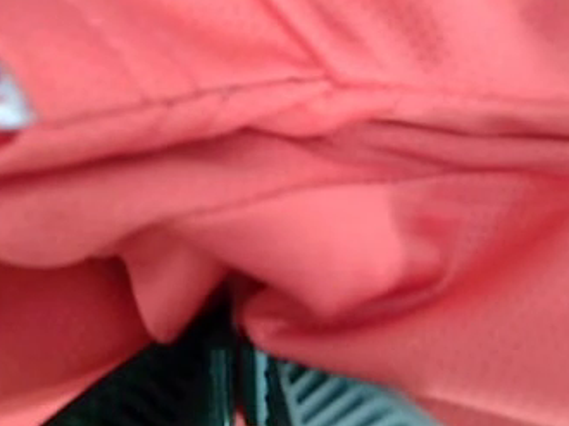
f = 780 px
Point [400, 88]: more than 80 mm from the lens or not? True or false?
true
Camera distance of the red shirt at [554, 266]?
119 mm
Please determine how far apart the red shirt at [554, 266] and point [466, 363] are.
20 mm
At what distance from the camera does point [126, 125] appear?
109 mm
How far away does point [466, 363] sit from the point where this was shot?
117 mm
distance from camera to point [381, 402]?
105 mm
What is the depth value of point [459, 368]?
117 mm
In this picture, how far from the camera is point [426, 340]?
117 mm
